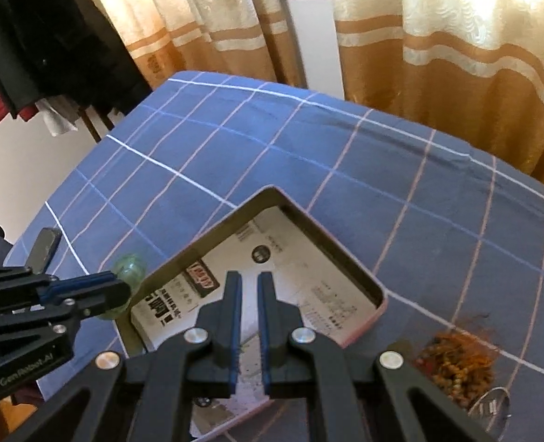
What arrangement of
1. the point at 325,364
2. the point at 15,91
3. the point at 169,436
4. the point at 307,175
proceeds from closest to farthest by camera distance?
the point at 169,436
the point at 325,364
the point at 307,175
the point at 15,91

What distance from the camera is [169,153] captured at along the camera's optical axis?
0.390 meters

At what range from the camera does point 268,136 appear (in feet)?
1.168

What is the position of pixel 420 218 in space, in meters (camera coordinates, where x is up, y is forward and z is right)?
(0.001, 0.255, 0.147)

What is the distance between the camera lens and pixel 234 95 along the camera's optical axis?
42.6 cm

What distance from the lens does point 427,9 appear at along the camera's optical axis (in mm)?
353

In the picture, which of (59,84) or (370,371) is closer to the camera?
(370,371)

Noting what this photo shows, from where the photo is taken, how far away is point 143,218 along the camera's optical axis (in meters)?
0.337

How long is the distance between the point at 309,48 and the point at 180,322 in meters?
0.806

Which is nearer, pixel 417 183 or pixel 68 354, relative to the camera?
pixel 68 354

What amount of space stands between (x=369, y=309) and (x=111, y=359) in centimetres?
20.2

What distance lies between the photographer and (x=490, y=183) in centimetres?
24.6

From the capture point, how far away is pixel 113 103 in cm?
93.5

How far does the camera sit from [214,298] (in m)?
0.263

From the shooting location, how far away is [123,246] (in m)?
0.321

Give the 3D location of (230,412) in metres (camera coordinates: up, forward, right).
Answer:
(-0.165, 0.202, -0.031)

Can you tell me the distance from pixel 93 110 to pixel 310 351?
144.9 cm

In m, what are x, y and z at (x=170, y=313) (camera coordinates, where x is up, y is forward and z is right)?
(-0.093, 0.261, -0.099)

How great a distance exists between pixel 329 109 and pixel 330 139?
0.057 m

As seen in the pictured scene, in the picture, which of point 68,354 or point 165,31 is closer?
point 68,354

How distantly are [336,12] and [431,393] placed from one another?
0.667 m

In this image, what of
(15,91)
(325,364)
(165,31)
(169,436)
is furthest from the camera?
(165,31)

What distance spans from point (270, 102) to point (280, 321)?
1.197 ft
